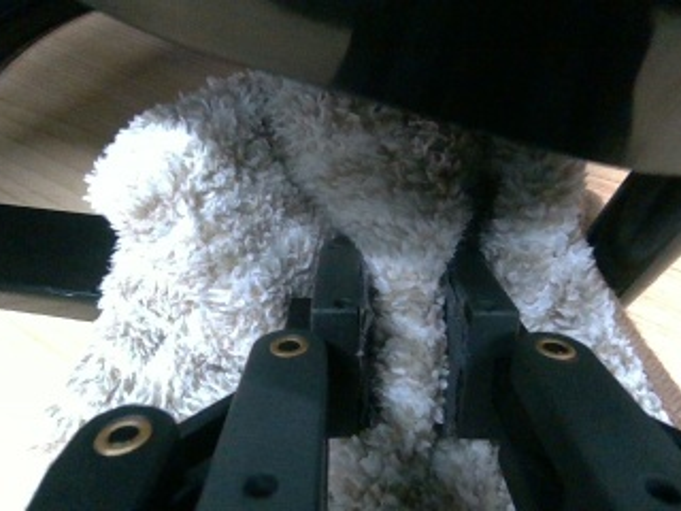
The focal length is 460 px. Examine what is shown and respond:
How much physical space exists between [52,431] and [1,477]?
1.08 inches

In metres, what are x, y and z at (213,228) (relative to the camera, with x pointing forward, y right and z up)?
(0.097, -0.026, 0.006)

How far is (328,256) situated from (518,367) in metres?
0.041

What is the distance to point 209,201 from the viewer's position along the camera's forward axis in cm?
9.7

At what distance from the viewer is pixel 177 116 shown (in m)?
0.104

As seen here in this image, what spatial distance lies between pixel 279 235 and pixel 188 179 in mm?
22

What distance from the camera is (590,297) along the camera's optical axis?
0.321ft

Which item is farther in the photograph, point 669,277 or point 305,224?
point 669,277

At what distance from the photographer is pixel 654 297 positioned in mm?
138

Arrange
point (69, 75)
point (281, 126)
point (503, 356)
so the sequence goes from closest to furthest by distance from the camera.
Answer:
point (503, 356)
point (281, 126)
point (69, 75)

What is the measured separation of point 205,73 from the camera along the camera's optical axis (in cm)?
19.7

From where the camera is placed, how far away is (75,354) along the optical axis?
0.125 m

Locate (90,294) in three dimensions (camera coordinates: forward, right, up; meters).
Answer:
(0.125, -0.067, -0.011)

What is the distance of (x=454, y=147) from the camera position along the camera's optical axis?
9.2cm

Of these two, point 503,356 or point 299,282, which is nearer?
point 503,356

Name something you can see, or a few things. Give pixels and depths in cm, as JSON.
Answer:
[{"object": "cloth", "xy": [218, 213], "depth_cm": 9.7}]

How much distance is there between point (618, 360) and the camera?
0.094 meters

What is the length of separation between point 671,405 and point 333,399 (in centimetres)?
7.6
